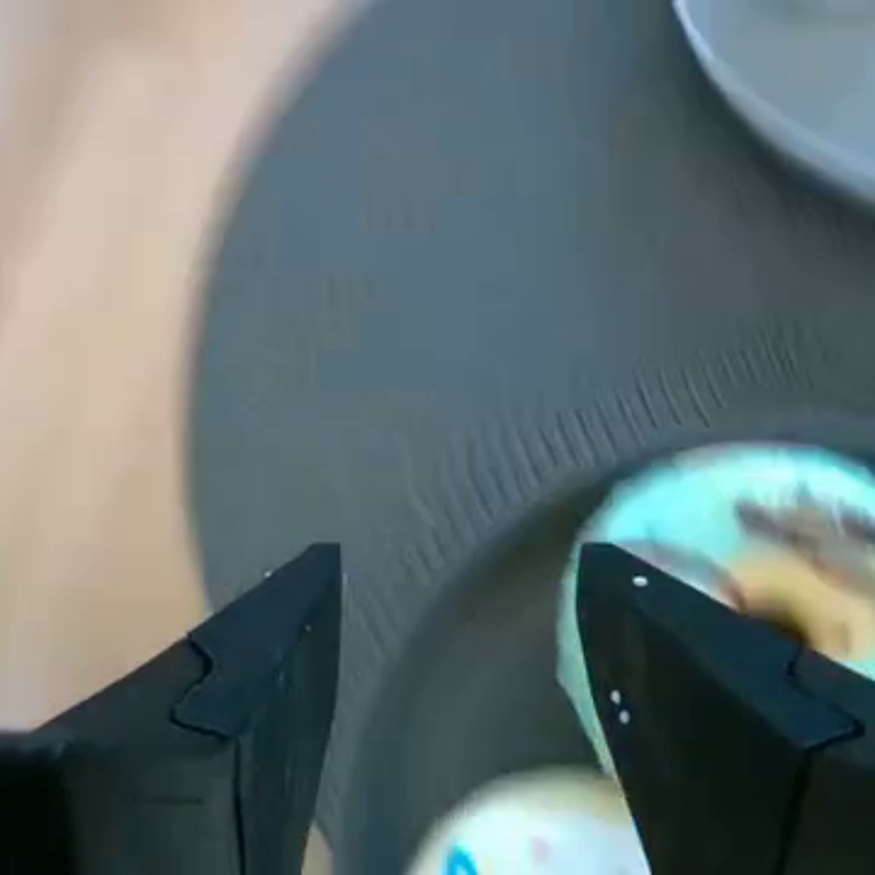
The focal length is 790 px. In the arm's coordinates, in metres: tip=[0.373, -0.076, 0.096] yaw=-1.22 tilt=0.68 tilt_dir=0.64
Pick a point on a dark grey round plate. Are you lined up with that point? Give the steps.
Dark grey round plate: pixel (470, 720)
Going straight down, the gripper lands at: (497, 630)
Offset right in the image ~ -0.008 m
Offset up in the image ~ -0.023 m
Image right, in the arm's axes = (cos(yaw), sin(yaw)) = (cos(-1.22), sin(-1.22)) = (0.344, -0.939)
Image up, in the arm's axes = (-sin(yaw), cos(yaw)) = (0.939, 0.344)
Move = offset right * image right + offset up * image up = -0.008 * (0.344, -0.939) + (-0.023) * (0.939, 0.344) = (-0.024, 0.000) m
Goal = tip + move = (0.373, -0.076) + (-0.024, 0.000) = (0.349, -0.076) m
Length of the move = sqrt((-0.024)**2 + 0.000**2) = 0.024 m
Lined up (within 0.02 m)? 0.024 >= 0.02, so no
